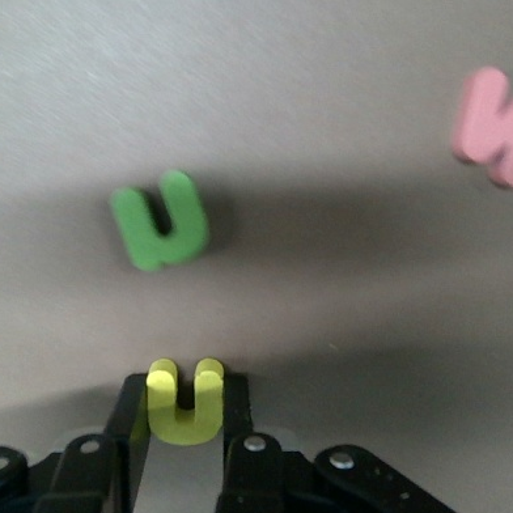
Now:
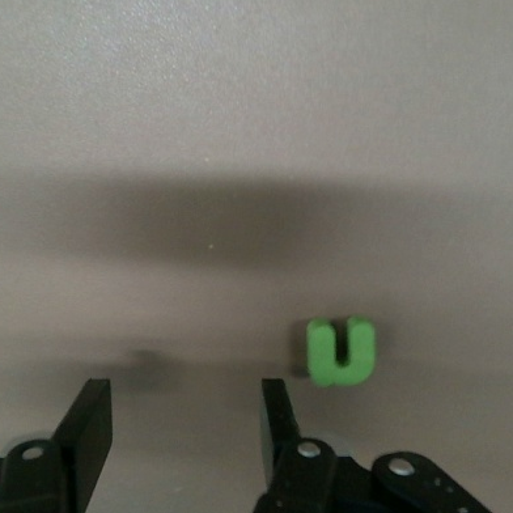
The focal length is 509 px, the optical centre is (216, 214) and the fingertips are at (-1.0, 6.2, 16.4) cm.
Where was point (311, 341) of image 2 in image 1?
[119, 216]
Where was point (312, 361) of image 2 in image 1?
[128, 242]
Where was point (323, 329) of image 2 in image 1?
[125, 194]
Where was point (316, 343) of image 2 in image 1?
[124, 217]
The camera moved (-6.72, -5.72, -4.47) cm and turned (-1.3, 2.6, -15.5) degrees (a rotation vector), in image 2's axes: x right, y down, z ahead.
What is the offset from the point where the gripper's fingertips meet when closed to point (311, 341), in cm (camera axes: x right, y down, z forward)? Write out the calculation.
Same point in image 1: (119, 216)
Lens distortion: small
Without the rotation = (119, 216) rotated by (1.3, -2.6, 15.5) degrees = (100, 175)
Disparity in x = 100 - 311 = -211 px
Pixels from centre = 100 - 216 = -116 px
Depth = (focal length × move right - pixels from centre × move ahead) / disparity = (509 × (-6.72) - (-116) × (-4.47)) / (-211) = (-3420.48 - 518.52) / (-211) = -3939 / (-211) = 18.7 cm
Right of the camera = (x - centre x) × depth / focal length = (311 - 216) × 18.7 / 509 = 3.5 cm
Down from the camera = (y - centre y) × depth / focal length = (341 - 214) × 18.7 / 509 = 4.7 cm
From the fingertips = (right, down, depth) - fingertips = (3.5, 4.7, 18.7) - (-1.0, 6.2, 16.4) = (4.5, -1.5, 2.3) cm
Between the fingers? no
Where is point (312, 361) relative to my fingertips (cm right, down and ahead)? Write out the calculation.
Same point in image 1: (128, 242)
Lens distortion: small
Without the rotation = (128, 242) rotated by (1.3, -2.6, 15.5) degrees = (102, 203)
Disparity in x = 102 - 312 = -210 px
Pixels from centre = 102 - 216 = -114 px
Depth = (focal length × move right - pixels from centre × move ahead) / disparity = (509 × (-6.72) - (-114) × (-4.47)) / (-210) = (-3420.48 - 509.58) / (-210) = -3930.06 / (-210) = 18.7 cm
Right of the camera = (x - centre x) × depth / focal length = (312 - 216) × 18.7 / 509 = 3.5 cm
Down from the camera = (y - centre y) × depth / focal length = (361 - 214) × 18.7 / 509 = 5.4 cm
From the fingertips = (right, down, depth) - fingertips = (3.5, 5.4, 18.7) - (-1.0, 6.2, 16.4) = (4.5, -0.8, 2.3) cm
Between the fingers? no
